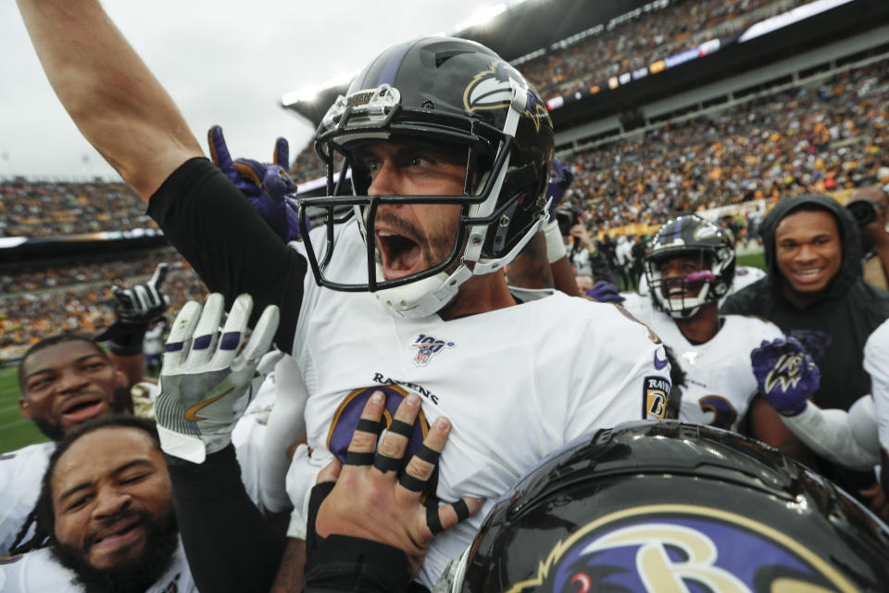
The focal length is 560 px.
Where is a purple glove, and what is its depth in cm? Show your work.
Location: (262, 183)
Edges: (212, 127), (300, 237)
Span in pixels = √((300 - 212)² + (237 - 127)²) = 141 px
Actual span ≈ 22.2 cm
Depth = focal length · actual span / span in pixels = 560 · 22.2 / 141 = 88.2 cm
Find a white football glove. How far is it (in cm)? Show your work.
Location: (210, 374)
Edges: (177, 456), (244, 295)
Span in pixels = √((244 - 177)² + (456 - 295)²) = 174 px
Actual span ≈ 19.4 cm
Depth = focal length · actual span / span in pixels = 560 · 19.4 / 174 = 62.4 cm
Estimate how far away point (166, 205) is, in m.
0.57
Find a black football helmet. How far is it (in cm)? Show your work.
Location: (453, 123)
Edges: (367, 290), (494, 54)
Span in pixels = √((494 - 367)² + (290 - 54)²) = 268 px
Actual span ≈ 30.6 cm
Depth = focal length · actual span / span in pixels = 560 · 30.6 / 268 = 63.9 cm
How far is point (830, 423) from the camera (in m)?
0.92
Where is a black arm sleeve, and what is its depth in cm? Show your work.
Location: (230, 243)
Edges: (170, 176), (296, 319)
Span in pixels = √((296 - 170)² + (319 - 176)²) = 191 px
Actual span ≈ 20.4 cm
Depth = focal length · actual span / span in pixels = 560 · 20.4 / 191 = 59.8 cm
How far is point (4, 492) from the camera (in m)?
1.02
